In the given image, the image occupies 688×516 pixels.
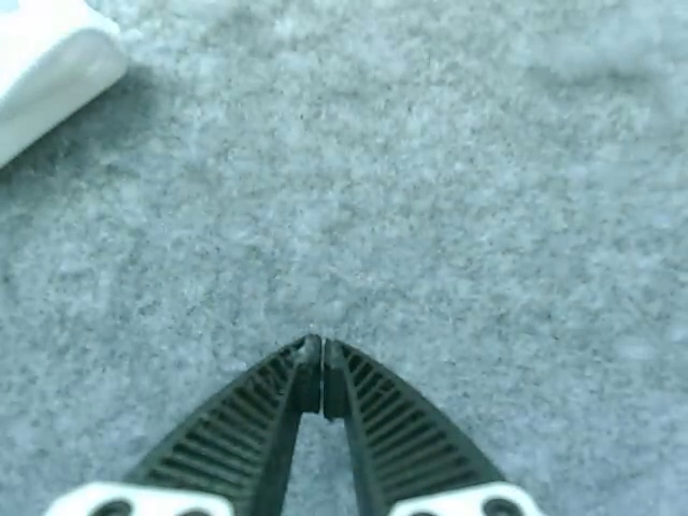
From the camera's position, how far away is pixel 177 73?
0.159 metres

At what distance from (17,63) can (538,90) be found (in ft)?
0.482

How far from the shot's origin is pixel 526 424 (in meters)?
0.128

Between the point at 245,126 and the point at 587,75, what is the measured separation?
0.103m

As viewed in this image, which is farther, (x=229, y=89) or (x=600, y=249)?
(x=229, y=89)

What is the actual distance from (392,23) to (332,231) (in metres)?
0.068

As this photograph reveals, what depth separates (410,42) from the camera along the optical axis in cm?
15.0

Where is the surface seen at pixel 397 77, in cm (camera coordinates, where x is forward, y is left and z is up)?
(14.9, -1.2, 5.5)

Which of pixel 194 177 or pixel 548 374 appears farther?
pixel 194 177

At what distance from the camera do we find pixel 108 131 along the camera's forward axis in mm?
159

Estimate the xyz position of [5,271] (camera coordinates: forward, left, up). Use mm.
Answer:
(156, 113, -4)

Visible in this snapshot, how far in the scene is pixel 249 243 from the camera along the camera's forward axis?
0.147 meters

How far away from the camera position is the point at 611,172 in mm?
135

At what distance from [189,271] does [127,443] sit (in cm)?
5.3

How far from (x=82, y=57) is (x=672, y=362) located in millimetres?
184

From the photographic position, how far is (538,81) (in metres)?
0.142

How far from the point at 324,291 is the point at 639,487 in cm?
9.5

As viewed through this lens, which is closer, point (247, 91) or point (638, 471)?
point (638, 471)

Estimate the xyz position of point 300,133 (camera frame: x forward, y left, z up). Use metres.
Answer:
(0.150, 0.017, 0.039)

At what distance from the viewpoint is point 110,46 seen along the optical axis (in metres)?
0.146

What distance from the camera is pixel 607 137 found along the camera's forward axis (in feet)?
0.449
